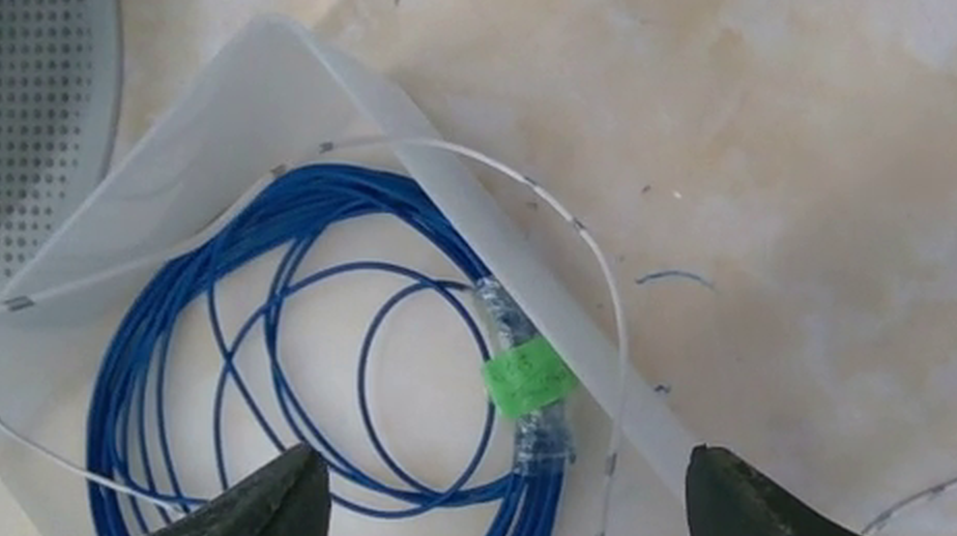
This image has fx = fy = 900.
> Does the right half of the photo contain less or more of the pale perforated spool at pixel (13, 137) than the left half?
Less
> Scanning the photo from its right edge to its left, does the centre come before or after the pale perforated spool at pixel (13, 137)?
Before
